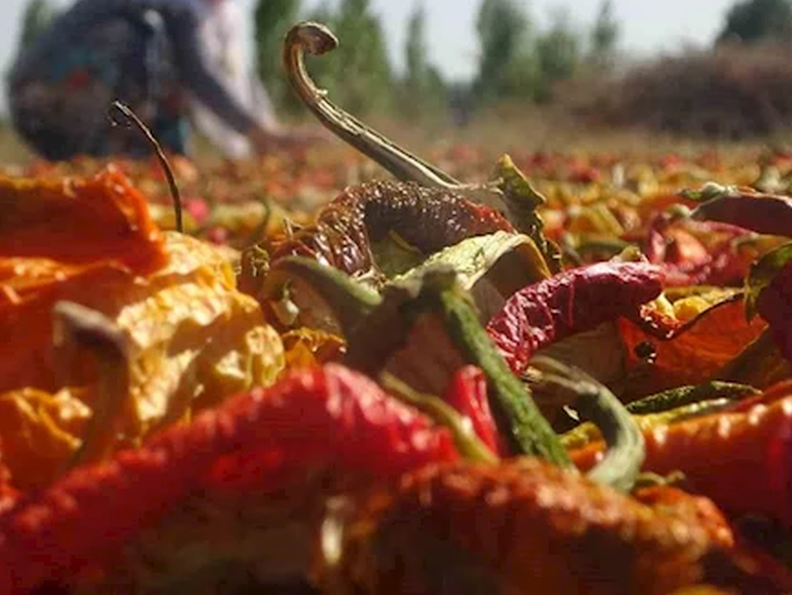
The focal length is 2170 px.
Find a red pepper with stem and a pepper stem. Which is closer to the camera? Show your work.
Red pepper with stem: pixel (571, 306), depth ≈ 44.0 cm
Pepper stem: pixel (397, 156), depth ≈ 48.8 cm
Comparison: 44.0 < 48.8
Answer: red pepper with stem
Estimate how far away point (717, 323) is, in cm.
46.7
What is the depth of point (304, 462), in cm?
34.3
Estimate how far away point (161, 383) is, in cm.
37.8
